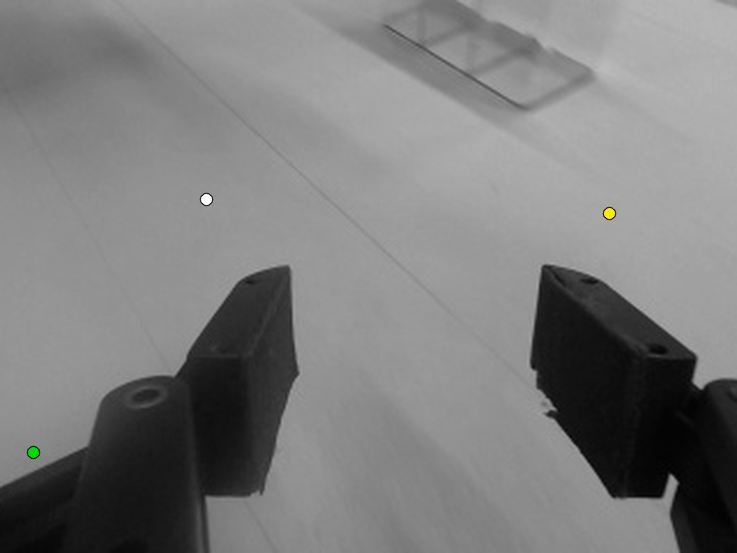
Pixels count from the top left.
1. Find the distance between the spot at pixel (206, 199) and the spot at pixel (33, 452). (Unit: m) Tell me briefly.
Around 0.118 metres.
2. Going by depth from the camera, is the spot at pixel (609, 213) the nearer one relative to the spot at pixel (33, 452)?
no
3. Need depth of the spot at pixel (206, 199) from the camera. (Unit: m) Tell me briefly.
Depth: 0.227 metres.
